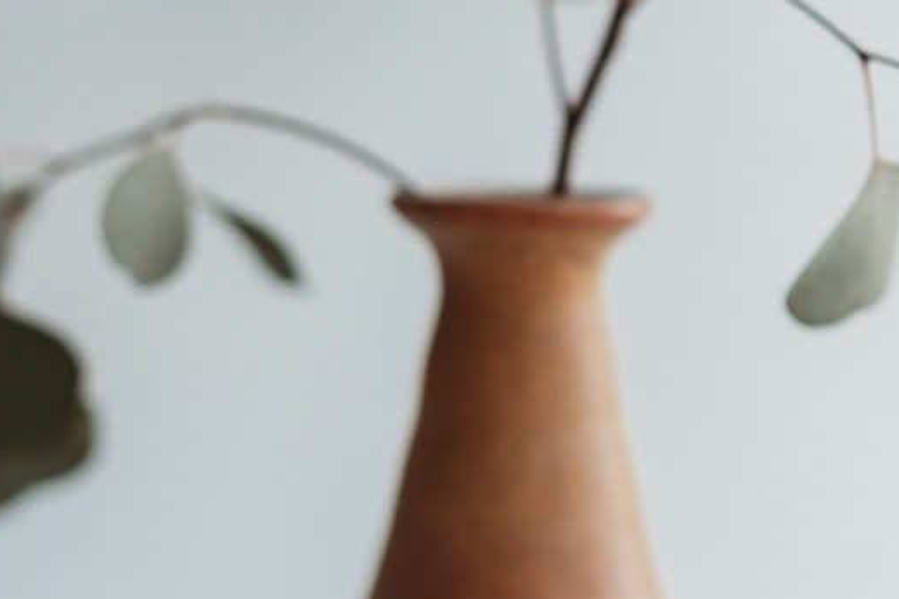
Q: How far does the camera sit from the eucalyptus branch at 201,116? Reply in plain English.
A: 100.2 centimeters, roughly.
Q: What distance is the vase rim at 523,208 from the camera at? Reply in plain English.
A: It's about 89.8 centimeters away.
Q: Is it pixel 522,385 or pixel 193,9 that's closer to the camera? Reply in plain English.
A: Closer: pixel 522,385
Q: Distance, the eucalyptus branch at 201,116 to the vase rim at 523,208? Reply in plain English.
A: About 14.3 centimeters.
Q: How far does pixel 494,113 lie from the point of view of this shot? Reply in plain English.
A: Maybe 119.1 centimeters.
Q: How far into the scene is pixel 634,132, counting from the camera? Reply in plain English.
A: The camera is 119.6 centimeters from pixel 634,132.
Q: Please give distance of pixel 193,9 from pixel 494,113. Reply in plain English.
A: About 10.2 centimeters.
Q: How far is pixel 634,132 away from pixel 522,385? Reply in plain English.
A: 29.4 centimeters
